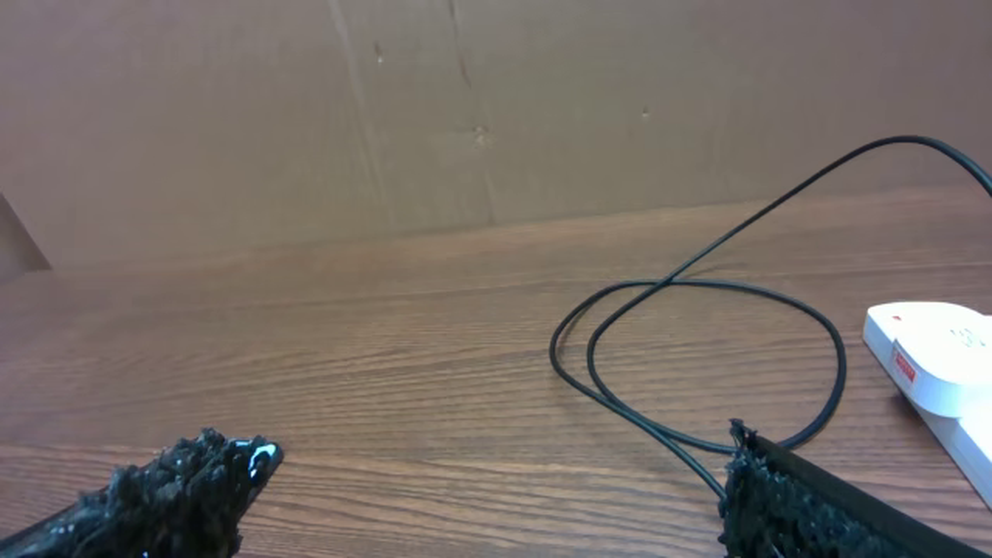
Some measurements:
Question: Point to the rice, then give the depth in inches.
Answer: Not in frame

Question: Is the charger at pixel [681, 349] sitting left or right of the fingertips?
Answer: right

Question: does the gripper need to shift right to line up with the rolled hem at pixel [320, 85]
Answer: Not in frame

